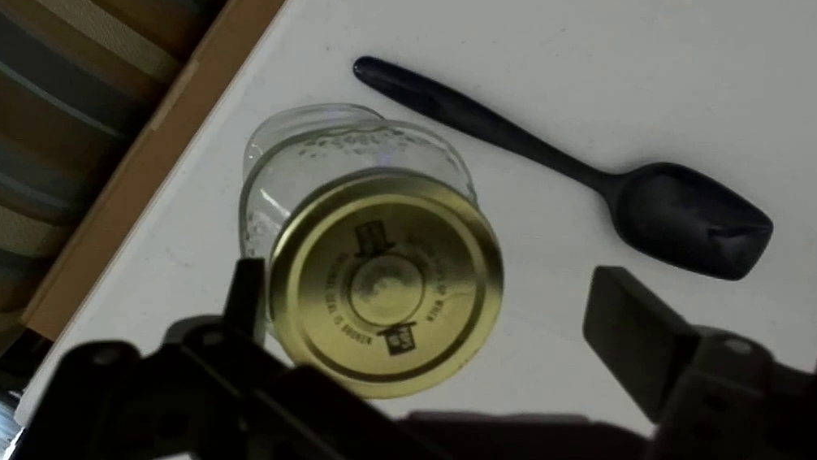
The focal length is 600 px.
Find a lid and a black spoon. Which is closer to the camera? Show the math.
Lid: at (386, 289), depth: about 15.9 cm
Black spoon: at (638, 200), depth: about 33.7 cm
Comparison: 15.9 < 33.7
Closer: lid
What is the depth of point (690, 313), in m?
0.376
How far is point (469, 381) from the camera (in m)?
0.374
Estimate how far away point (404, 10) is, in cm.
31.4
